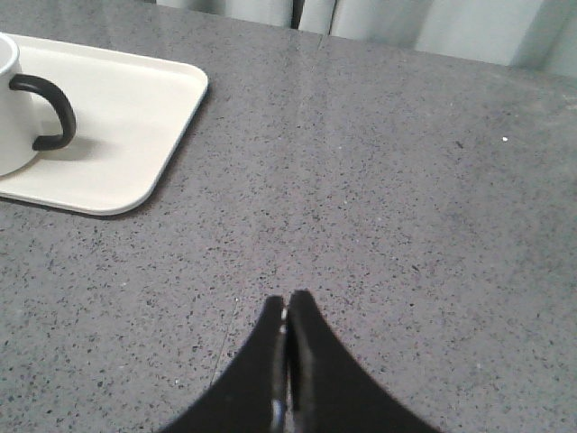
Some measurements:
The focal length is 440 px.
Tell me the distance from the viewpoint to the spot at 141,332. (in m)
Around 0.281 m.
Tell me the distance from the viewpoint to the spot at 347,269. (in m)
Around 0.329 m.
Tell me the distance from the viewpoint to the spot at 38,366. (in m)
Around 0.261 m.
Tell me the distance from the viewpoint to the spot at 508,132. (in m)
Around 0.469 m.
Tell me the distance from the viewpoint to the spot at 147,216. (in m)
Around 0.346 m.
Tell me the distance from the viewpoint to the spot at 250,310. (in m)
Around 0.298 m.
